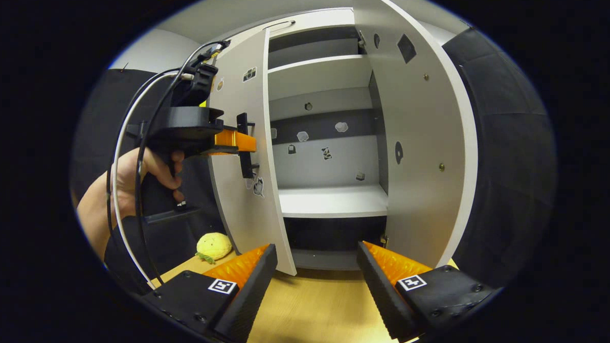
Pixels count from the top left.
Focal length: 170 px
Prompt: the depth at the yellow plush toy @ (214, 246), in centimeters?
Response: 58.6 centimeters

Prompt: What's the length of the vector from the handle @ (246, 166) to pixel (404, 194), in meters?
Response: 0.289 meters

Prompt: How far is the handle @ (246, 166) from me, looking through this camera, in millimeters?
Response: 304 millimeters

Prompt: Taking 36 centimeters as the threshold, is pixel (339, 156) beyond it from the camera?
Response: yes

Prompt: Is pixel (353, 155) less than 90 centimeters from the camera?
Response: yes

